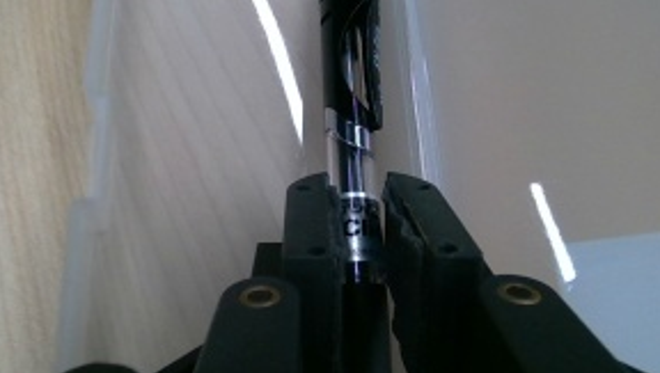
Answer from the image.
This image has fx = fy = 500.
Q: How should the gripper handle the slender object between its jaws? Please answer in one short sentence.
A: It should close both jaws evenly and gently around the barrel so that the object does not slip or rotate.
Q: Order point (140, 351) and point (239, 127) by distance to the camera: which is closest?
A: point (140, 351)
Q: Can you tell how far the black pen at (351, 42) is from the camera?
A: approximately 4.3 inches
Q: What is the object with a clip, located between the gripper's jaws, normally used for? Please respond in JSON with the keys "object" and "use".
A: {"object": "pen", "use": "writing"}
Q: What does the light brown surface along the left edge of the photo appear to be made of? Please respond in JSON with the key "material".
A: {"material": "wood or wood-effect laminate"}
